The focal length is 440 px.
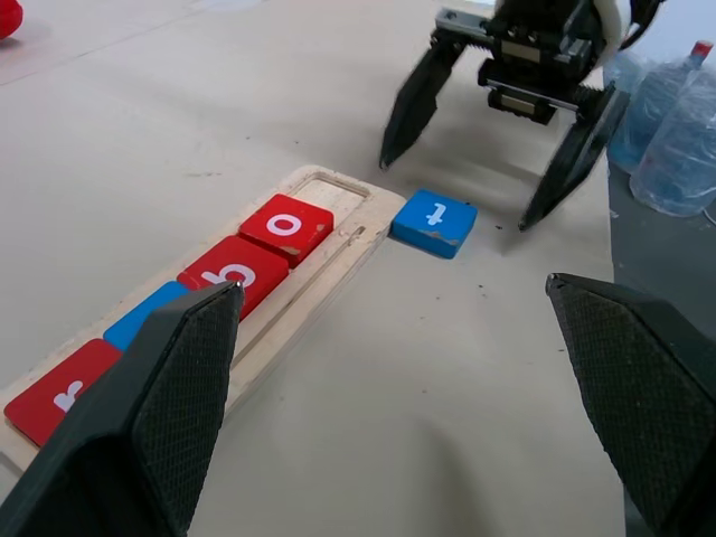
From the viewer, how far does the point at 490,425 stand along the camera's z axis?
13.9 centimetres

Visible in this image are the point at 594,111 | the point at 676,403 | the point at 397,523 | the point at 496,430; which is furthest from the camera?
the point at 594,111

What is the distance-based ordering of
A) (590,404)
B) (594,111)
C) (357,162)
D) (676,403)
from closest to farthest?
(676,403)
(590,404)
(594,111)
(357,162)

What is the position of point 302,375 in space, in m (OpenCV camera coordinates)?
(-0.019, 0.035, 0.147)

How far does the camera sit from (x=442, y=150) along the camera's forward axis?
262 mm

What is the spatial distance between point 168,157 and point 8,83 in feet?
0.500

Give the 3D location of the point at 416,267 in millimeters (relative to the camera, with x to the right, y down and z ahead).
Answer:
(24, -1, 190)

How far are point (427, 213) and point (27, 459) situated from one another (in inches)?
6.61

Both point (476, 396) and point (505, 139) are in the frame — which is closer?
point (476, 396)

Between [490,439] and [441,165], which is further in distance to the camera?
[441,165]

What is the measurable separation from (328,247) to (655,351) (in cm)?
13.6

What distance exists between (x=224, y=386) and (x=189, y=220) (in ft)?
0.427

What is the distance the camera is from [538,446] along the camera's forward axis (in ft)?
0.442

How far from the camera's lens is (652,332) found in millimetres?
70

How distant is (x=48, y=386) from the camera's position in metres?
0.128

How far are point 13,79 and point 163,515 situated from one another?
345 mm

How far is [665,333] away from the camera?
0.069 metres

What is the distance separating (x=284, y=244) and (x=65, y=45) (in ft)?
1.009

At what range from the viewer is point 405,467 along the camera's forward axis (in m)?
0.128

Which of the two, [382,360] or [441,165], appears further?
[441,165]

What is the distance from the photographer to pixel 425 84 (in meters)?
0.232

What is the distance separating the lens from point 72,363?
134 mm

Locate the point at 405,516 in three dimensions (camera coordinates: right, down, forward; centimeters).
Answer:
(1.2, 6.6, 11.8)
